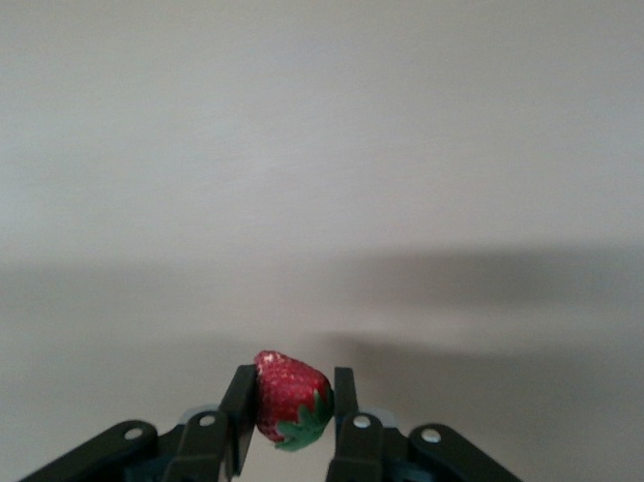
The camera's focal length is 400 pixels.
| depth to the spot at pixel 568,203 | 19 centimetres. |
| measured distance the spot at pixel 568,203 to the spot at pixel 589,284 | 4 centimetres. |
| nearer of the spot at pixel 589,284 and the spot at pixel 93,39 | The spot at pixel 589,284. |
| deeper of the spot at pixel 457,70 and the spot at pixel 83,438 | The spot at pixel 83,438. |
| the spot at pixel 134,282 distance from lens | 24 centimetres. |
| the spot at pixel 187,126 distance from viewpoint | 23 centimetres. |
